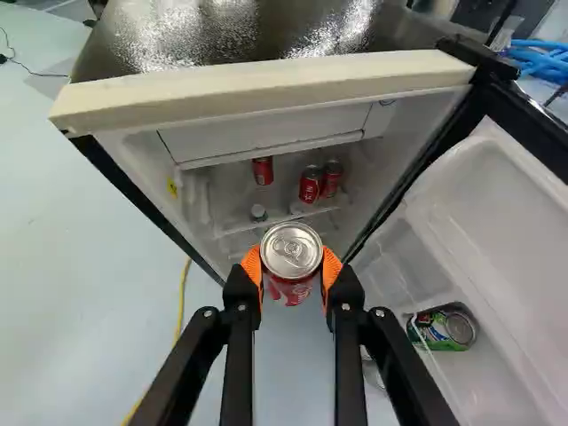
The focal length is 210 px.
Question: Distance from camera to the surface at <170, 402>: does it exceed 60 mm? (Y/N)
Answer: Y

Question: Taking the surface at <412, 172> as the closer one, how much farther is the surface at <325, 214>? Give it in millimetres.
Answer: 305 mm farther.

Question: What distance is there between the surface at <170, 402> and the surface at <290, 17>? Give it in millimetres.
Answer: Straight line: 426 mm.

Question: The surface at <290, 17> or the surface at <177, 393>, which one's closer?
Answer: The closer one is the surface at <177, 393>.

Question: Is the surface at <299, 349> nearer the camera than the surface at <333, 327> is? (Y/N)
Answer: N

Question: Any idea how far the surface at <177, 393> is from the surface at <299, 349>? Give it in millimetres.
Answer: Roughly 803 mm in a straight line.

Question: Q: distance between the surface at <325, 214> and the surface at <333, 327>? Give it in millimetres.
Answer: It's about 581 mm.

